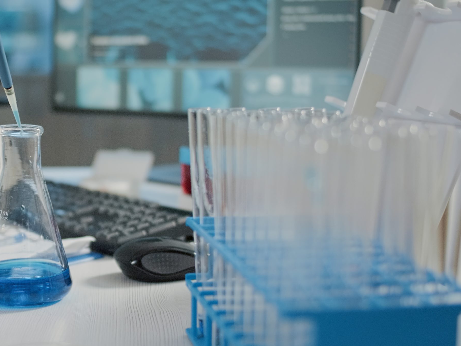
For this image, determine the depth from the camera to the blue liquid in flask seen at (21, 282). Its depth is about 76.2cm.
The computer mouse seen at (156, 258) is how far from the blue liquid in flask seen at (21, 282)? 13.8cm or so.
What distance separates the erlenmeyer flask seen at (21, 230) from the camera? The erlenmeyer flask seen at (21, 230) sits about 78.5cm away.
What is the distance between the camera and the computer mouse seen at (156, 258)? Maybe 82.9cm.
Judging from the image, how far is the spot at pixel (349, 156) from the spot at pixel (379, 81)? Close to 26.1cm.
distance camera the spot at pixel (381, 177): Roughly 55.6cm from the viewpoint.
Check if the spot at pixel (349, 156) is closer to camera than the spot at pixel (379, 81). yes
